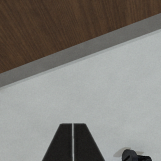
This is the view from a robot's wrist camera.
Measured only along the gripper's pointing direction, how far away from the fingertips is the bolt at <133, 156>? -> 3.2 inches
Tell me the sideways distance I'd have to cover to line up with the bolt at <133, 156>. -> right by 3.8 inches
